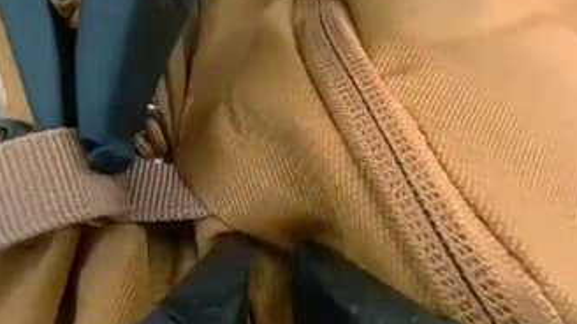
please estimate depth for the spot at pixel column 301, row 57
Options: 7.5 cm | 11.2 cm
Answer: 11.2 cm
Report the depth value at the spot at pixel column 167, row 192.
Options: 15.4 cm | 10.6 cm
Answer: 10.6 cm
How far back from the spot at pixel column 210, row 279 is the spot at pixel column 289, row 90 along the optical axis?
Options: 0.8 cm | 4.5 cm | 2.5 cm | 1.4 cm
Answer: 2.5 cm
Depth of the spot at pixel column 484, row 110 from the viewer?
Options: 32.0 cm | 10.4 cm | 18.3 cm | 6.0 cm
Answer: 10.4 cm
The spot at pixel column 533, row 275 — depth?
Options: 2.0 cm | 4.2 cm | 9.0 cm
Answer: 9.0 cm
